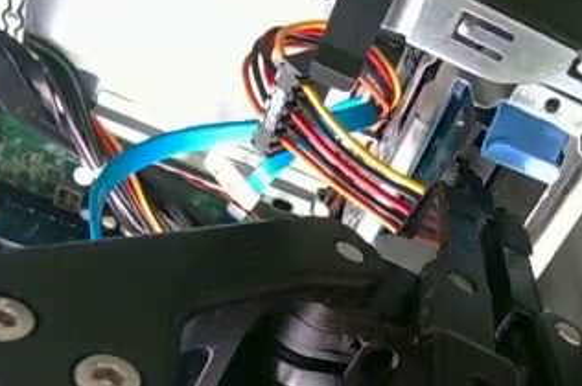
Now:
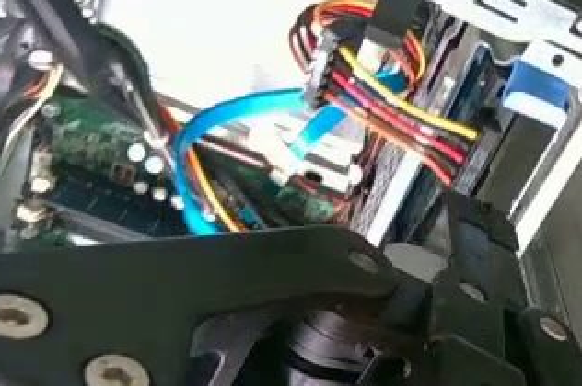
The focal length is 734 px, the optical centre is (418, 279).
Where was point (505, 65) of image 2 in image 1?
[487, 108]
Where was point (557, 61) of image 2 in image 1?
[551, 106]
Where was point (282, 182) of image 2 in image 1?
[242, 215]
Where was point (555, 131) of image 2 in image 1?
[546, 186]
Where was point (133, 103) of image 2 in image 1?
[66, 126]
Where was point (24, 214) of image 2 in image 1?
out of view
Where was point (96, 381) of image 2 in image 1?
on the gripper
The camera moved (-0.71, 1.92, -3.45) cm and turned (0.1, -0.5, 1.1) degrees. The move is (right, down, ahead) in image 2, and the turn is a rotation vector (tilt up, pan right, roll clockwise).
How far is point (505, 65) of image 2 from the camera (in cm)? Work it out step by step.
Match in image 1: (487, 108)
Lens distortion: small
Corrected for the turn = (487, 108) rotated by (-0.1, 0.5, -1.1) degrees = (490, 108)
Disparity in y = 108 - 65 = 43 px
Pixels from centre = 108 - 279 = -171 px
Depth = (focal length × move down - pixels from centre × move ahead) / disparity = (734 × 1.92 - (-171) × (-3.45)) / 43 = (1409.28 - 589.95) / 43 = 819.33 / 43 = 19.1 cm
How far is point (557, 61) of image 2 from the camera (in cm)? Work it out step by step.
Match in image 1: (551, 106)
Lens distortion: small
Corrected for the turn = (551, 106) rotated by (-0.1, 0.5, -1.1) degrees = (554, 104)
Disparity in y = 104 - 61 = 43 px
Pixels from centre = 104 - 279 = -175 px
Depth = (focal length × move down - pixels from centre × move ahead) / disparity = (734 × 1.92 - (-175) × (-3.45)) / 43 = (1409.28 - 603.75) / 43 = 805.53 / 43 = 18.7 cm
